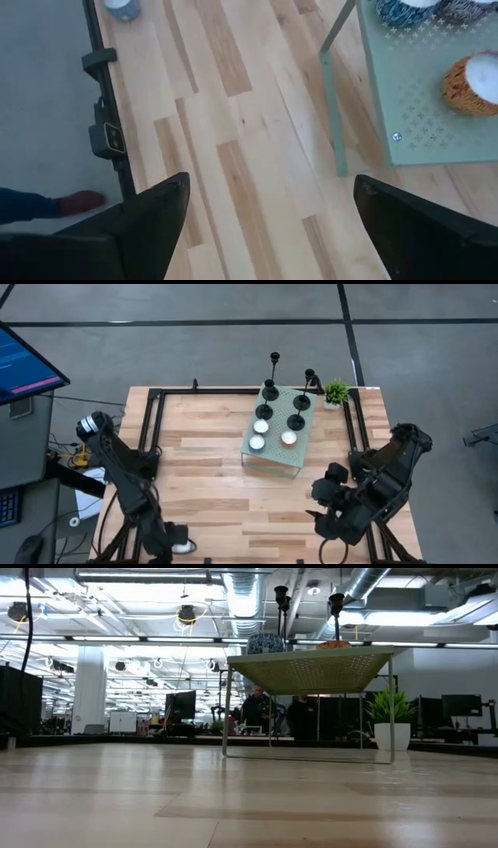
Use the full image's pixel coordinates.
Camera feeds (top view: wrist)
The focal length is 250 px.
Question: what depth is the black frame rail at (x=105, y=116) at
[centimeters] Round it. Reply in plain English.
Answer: From the look of it, the black frame rail at (x=105, y=116) is 40 centimetres from the camera.

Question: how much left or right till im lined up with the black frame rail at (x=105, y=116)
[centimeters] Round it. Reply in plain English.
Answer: Taken left-right from the claw, the black frame rail at (x=105, y=116) is located 24 centimetres left.

